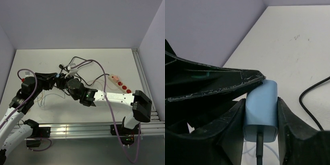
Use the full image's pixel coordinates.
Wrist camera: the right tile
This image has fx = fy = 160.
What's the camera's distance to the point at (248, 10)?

71.0 centimeters

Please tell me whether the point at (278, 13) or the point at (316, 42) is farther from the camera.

the point at (278, 13)

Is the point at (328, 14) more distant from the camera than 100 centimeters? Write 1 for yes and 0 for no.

0

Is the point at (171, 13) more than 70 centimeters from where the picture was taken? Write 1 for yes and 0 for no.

0

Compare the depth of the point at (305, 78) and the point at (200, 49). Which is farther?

the point at (200, 49)

